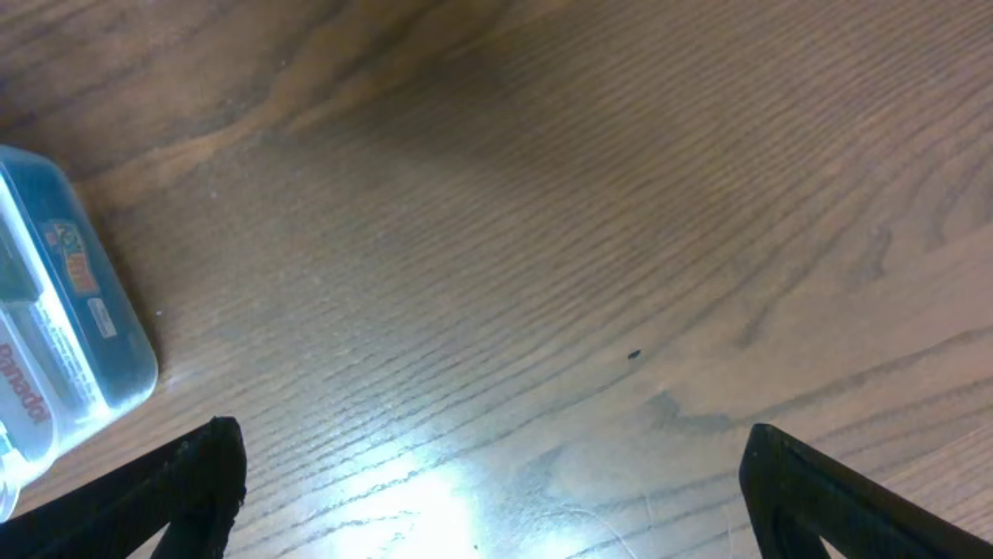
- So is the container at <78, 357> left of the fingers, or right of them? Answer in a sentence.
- Relative to my fingers, the container at <78, 357> is on my left.
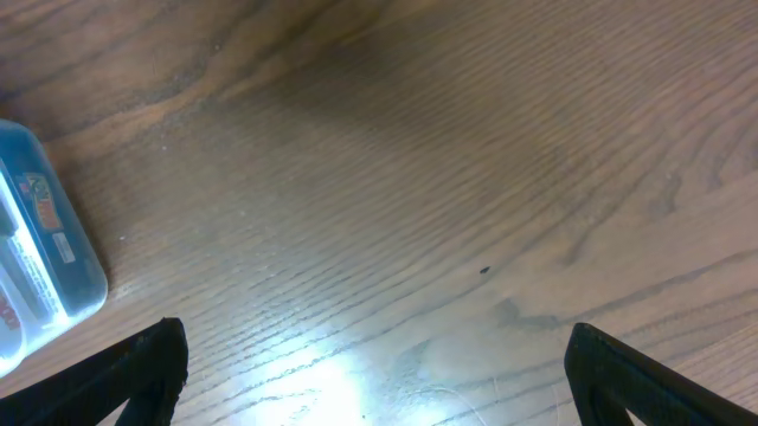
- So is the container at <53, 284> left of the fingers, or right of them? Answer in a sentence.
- Relative to my fingers, the container at <53, 284> is on my left.
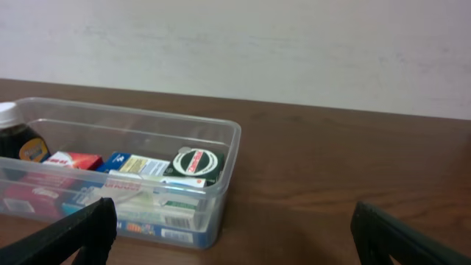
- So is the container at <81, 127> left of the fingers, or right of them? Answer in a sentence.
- Relative to my fingers, the container at <81, 127> is on my left.
